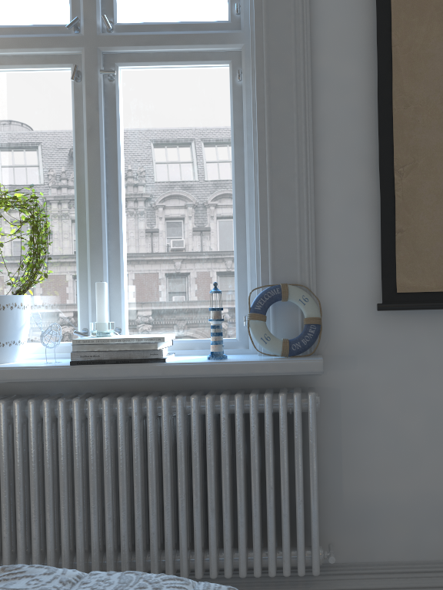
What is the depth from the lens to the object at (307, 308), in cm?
208.3
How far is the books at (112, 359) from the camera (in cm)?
208.2
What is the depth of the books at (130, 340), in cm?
208.8
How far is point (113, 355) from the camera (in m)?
2.083
